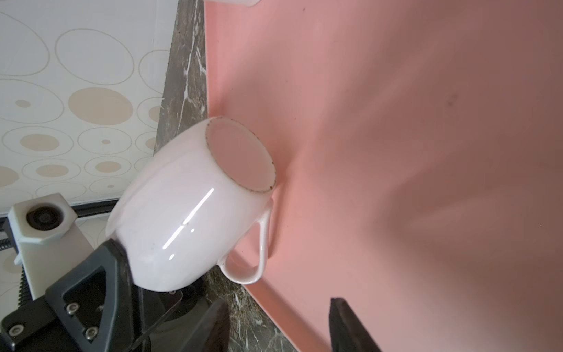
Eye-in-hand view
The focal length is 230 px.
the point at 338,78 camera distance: 0.122 m
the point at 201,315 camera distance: 0.339 m
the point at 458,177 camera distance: 0.085 m
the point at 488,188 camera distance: 0.079 m
